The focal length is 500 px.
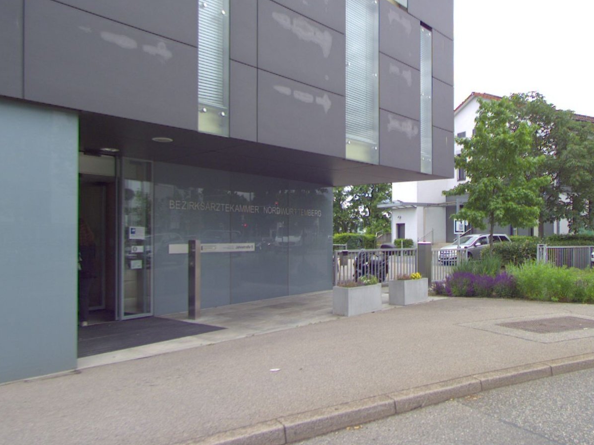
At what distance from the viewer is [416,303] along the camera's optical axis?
9.99 metres

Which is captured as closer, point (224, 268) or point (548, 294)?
point (224, 268)

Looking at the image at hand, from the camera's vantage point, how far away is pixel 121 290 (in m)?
8.86

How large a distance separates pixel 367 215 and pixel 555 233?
3469 centimetres

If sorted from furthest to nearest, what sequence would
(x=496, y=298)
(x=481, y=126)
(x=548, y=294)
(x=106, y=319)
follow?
(x=481, y=126), (x=548, y=294), (x=496, y=298), (x=106, y=319)

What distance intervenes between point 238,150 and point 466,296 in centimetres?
615

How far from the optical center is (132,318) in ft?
29.1

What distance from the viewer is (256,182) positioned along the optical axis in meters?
11.4

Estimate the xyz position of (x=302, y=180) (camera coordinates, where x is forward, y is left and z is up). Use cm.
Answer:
(1265, -17, 104)

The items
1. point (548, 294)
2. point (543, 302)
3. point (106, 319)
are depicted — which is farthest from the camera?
point (548, 294)

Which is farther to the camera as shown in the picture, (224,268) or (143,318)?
(224,268)

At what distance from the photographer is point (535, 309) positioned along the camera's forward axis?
847 centimetres

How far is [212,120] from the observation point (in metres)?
7.06

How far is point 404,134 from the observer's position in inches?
394

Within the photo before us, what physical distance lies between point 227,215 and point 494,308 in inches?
223

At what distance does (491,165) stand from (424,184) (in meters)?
20.0

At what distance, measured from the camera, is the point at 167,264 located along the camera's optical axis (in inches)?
375

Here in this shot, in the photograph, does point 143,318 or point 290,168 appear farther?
point 290,168

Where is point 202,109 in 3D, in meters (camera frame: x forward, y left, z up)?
(6.82, 1.25, 1.45)

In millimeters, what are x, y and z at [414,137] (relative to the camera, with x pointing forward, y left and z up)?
(10260, -2486, 1720)

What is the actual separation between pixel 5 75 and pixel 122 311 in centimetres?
547

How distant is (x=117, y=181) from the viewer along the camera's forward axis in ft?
29.6

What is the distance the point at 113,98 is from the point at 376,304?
19.1ft
